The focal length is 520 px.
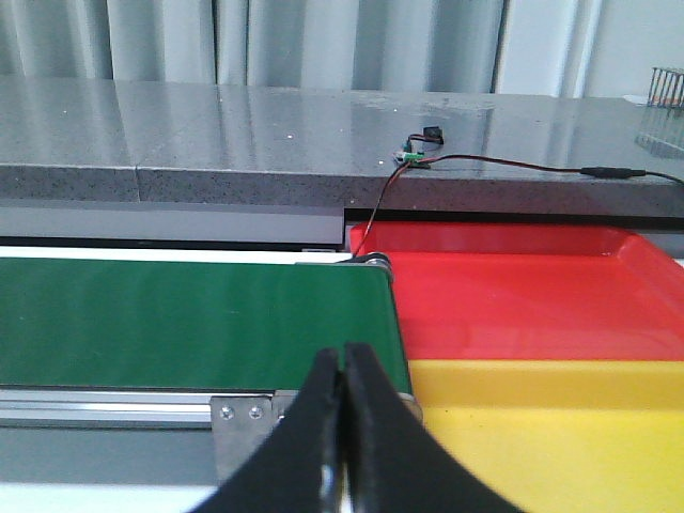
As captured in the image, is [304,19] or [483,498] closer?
[483,498]

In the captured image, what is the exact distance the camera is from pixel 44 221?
0.594 meters

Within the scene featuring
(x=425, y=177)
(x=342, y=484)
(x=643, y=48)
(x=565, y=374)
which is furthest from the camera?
(x=643, y=48)

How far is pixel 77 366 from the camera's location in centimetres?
30.1

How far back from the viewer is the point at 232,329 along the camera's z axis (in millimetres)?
337

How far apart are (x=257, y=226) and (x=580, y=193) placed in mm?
356

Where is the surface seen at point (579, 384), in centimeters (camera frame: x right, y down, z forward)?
(17.0, 9.9, 37.3)

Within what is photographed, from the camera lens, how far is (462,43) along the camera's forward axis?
119.0 cm

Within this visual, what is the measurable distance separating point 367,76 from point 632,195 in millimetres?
786

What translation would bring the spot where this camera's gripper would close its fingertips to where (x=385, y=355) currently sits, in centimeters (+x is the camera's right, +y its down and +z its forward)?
(2.5, 3.5, 20.1)

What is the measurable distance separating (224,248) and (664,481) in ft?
1.519

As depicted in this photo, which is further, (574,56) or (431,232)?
(574,56)

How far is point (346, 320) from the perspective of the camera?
1.153 feet

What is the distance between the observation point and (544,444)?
347 mm

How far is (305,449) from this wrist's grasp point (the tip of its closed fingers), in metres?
0.043

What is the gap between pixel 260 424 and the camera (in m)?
0.291

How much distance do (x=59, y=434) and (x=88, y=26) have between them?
3.574ft

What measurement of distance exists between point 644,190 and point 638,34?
0.733 metres

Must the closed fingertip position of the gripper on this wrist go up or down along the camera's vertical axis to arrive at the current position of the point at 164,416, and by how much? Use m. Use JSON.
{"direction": "down", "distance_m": 0.062}

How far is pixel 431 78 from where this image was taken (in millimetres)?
1221

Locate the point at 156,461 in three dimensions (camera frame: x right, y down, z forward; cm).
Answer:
(-10.6, 12.7, 31.0)

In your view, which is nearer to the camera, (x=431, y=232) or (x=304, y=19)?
(x=431, y=232)

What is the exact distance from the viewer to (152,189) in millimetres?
564

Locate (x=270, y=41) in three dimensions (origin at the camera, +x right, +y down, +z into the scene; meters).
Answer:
(-0.151, -0.452, 1.179)

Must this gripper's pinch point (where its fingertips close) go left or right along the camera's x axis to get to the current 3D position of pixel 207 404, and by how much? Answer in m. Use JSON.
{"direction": "left", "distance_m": 0.074}

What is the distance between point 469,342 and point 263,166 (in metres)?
0.288

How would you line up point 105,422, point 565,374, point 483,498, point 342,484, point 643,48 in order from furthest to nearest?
point 643,48 > point 565,374 > point 105,422 > point 342,484 > point 483,498
